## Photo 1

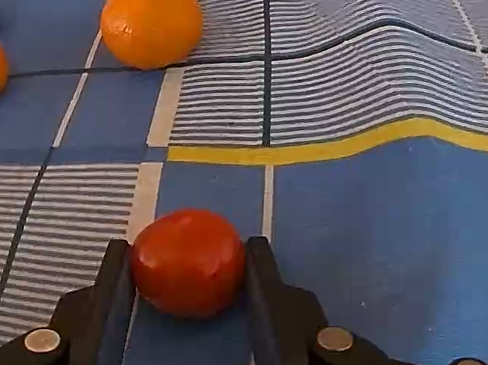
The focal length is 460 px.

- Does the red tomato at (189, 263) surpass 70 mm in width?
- nope
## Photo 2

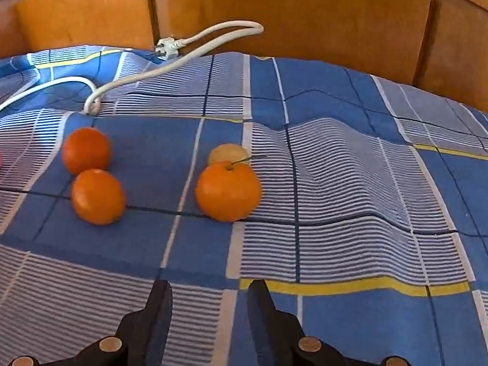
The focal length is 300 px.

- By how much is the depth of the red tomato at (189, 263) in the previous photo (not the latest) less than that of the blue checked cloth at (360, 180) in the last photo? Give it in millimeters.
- 97 mm
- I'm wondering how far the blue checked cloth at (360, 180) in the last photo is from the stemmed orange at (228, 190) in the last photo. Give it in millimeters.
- 107 mm
